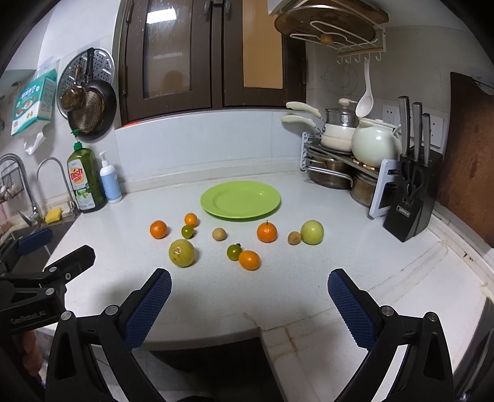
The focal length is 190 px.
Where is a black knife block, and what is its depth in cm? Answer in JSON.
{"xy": [409, 215], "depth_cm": 33.3}
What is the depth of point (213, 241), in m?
0.388
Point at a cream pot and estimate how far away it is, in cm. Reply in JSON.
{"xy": [376, 140], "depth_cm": 37.9}
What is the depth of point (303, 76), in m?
0.633
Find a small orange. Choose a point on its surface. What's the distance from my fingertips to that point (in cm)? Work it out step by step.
Where the fingertips would meet: pixel (251, 265), depth ≈ 12.9 cm
Small orange: pixel (249, 260), depth ≈ 31.0 cm
Forward = object depth - fingertip depth = 31.0 - 12.9 = 18.1 cm
Right of the fingertips ≈ -0.2 cm
Down from the fingertips ≈ 4.2 cm
Total distance = √(forward² + right² + down²) = √(18.1² + (-0.2)² + 4.2²) = 18.6 cm
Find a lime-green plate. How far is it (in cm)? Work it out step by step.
Location: (230, 200)
Opposite edges: (200, 200), (280, 200)
Apparent size = 280 - 200 = 80 px
Actual size ≈ 21.7 cm
Depth = focal length × actual size / apparent size = 190 × 21.7 / 80 = 51.5 cm
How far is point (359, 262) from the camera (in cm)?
31.9
